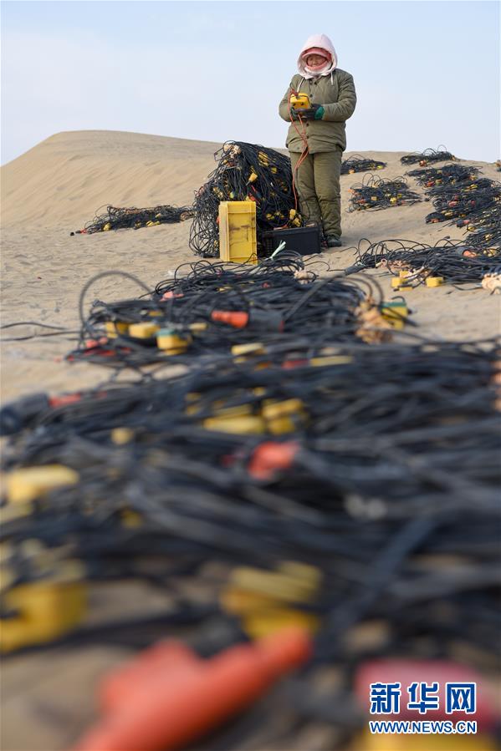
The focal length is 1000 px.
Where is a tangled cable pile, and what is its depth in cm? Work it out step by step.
Position in the image: (232, 313)
Edges: (81, 331), (380, 298)
Span in pixels = sqrt((380 - 81)^2 + (331 - 298)^2) = 301 px
True span ≈ 146.8 cm
Depth = focal length * true span / span in pixels = 1000 * 146.8 / 301 = 487.7 cm
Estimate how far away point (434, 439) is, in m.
3.80
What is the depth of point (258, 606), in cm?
341.6
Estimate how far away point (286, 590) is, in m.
3.42
